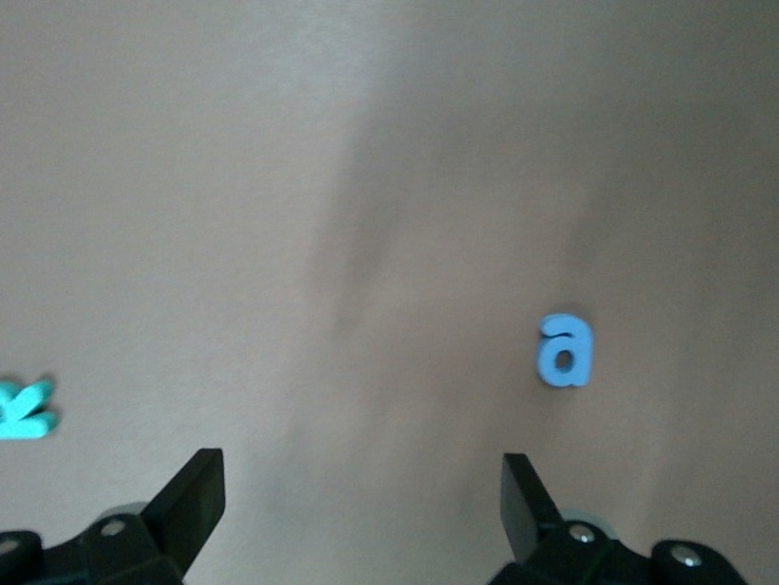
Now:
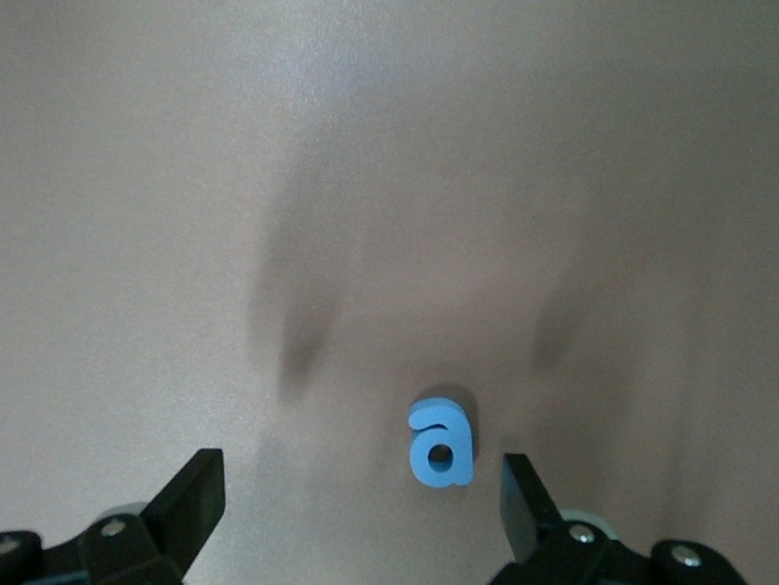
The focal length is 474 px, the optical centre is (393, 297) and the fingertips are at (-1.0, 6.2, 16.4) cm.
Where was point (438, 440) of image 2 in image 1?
[564, 346]
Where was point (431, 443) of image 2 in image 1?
[558, 348]
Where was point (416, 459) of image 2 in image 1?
[545, 361]
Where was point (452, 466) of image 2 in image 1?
[574, 368]
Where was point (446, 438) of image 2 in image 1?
[571, 344]
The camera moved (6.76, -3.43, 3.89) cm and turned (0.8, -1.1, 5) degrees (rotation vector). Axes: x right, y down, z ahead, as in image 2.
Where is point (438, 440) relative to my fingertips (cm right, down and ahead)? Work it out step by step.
In image 1: (564, 346)
Lens distortion: small
Without the rotation = (564, 346) rotated by (-0.8, 1.1, -5) degrees = (579, 337)
Parallax in x = 579 - 438 = 141 px
Pixels from centre = 579 - 393 = 186 px
Depth = (focal length * move right - pixels from centre * move ahead) / parallax = (474 * 6.76 - 186 * 3.89) / 141 = (3204.24 - 723.54) / 141 = 2480.7 / 141 = 17.6 cm
Right of the camera = (x - centre x) * depth / focal length = (438 - 393) * 17.6 / 474 = 1.7 cm
Down from the camera = (y - centre y) * depth / focal length = (440 - 297) * 17.6 / 474 = 5.3 cm
From the fingertips = (right, down, depth) - fingertips = (1.7, 5.3, 17.6) - (-1.0, 6.2, 16.4) = (2.7, -0.9, 1.2) cm
Is that point where the fingertips would close? maybe
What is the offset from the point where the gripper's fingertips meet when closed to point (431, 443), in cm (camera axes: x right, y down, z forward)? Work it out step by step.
In image 1: (558, 348)
Lens distortion: small
Without the rotation = (558, 348) rotated by (-0.8, 1.1, -5) degrees = (573, 340)
Parallax in x = 573 - 431 = 142 px
Pixels from centre = 573 - 393 = 180 px
Depth = (focal length * move right - pixels from centre * move ahead) / parallax = (474 * 6.76 - 180 * 3.89) / 142 = (3204.24 - 700.2) / 142 = 2504.04 / 142 = 17.6 cm
Right of the camera = (x - centre x) * depth / focal length = (431 - 393) * 17.6 / 474 = 1.4 cm
Down from the camera = (y - centre y) * depth / focal length = (443 - 297) * 17.6 / 474 = 5.4 cm
From the fingertips = (right, down, depth) - fingertips = (1.4, 5.4, 17.6) - (-1.0, 6.2, 16.4) = (2.4, -0.8, 1.2) cm
Is that point where the fingertips would close? maybe
